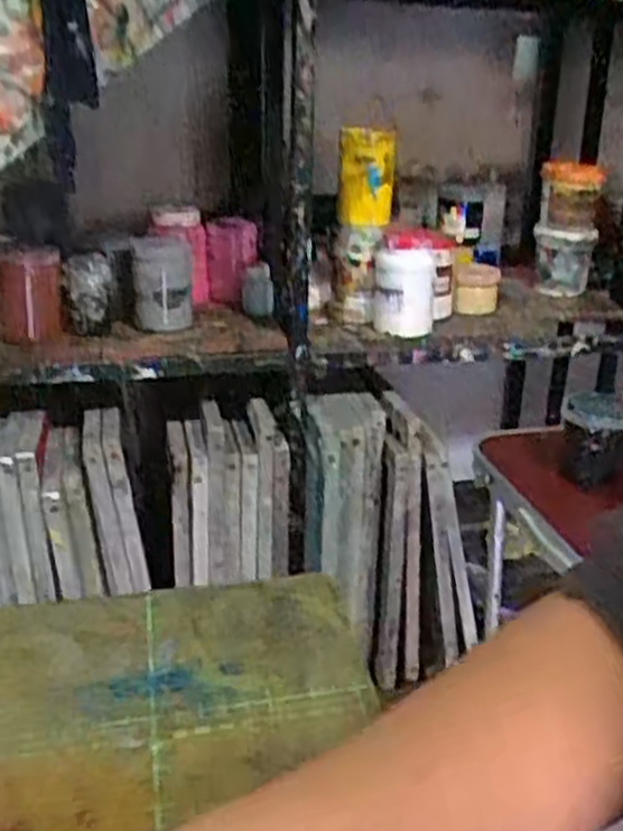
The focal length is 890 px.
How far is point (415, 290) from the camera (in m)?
1.415
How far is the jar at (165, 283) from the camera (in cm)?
140.6
